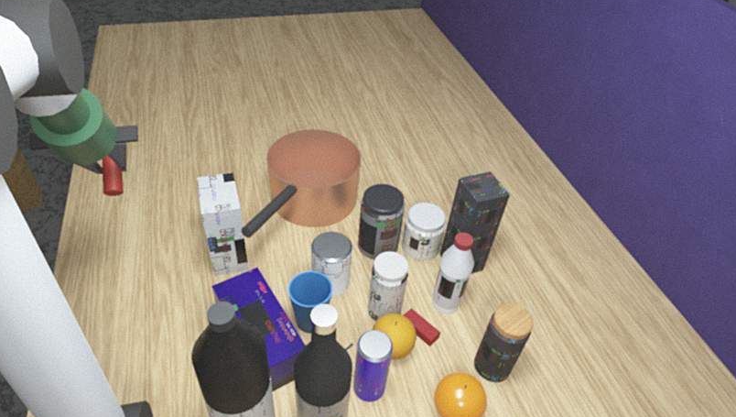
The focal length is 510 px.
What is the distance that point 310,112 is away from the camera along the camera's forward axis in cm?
140.5

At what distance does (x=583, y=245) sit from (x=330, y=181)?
58.2cm

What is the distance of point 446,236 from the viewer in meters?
1.014

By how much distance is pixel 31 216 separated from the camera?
7.405 feet

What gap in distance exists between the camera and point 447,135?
1371 millimetres

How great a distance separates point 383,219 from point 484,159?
0.472 metres

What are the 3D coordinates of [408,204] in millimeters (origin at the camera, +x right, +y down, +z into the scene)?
(93, -9, 1163)

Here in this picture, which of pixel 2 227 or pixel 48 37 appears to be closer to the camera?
pixel 2 227

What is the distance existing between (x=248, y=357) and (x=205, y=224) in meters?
0.357

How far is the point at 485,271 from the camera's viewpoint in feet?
3.399

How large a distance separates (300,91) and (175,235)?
2.037 ft

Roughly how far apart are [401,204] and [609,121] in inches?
20.19

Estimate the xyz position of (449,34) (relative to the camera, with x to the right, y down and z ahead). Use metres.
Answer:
(0.282, -0.606, 1.775)

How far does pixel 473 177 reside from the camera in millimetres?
918

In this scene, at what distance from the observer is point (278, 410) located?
0.802 meters

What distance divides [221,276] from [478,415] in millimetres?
529

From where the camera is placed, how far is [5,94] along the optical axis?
1.135ft

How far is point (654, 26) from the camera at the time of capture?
95.2 cm

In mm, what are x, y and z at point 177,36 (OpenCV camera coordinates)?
(-627, -566, 1670)
